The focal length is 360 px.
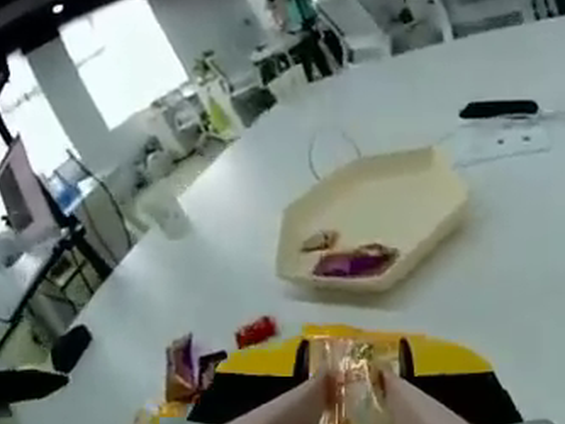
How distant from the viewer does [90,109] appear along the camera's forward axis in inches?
169.22

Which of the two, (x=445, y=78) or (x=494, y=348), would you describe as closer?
(x=494, y=348)

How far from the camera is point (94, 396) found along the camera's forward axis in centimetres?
38.6

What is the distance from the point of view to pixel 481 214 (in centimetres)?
30.0

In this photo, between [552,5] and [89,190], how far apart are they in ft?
10.48

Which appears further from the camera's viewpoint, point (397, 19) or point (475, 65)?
point (397, 19)

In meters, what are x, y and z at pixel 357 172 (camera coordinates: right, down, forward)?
(0.093, -0.050, 0.440)

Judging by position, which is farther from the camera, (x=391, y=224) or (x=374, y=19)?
(x=374, y=19)

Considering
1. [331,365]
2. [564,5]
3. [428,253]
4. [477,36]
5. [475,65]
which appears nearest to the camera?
[331,365]

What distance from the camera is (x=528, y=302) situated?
0.678 feet

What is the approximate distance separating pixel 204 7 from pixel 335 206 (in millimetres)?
6063

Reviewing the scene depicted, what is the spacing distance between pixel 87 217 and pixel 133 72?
11.634 feet

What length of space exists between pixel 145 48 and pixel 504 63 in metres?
5.43

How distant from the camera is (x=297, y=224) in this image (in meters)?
0.43

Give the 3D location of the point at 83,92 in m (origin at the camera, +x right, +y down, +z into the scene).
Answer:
(-2.810, -1.505, 4.210)

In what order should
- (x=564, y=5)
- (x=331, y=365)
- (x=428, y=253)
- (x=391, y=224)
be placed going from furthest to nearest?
1. (x=564, y=5)
2. (x=391, y=224)
3. (x=428, y=253)
4. (x=331, y=365)

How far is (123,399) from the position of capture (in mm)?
356

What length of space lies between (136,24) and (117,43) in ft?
1.50

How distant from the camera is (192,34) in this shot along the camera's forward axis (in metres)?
5.19

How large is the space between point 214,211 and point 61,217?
1.597 ft

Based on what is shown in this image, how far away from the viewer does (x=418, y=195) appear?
363mm

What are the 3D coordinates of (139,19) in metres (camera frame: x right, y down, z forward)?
(-2.352, -2.830, 4.677)

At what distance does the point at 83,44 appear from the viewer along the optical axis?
4136 mm
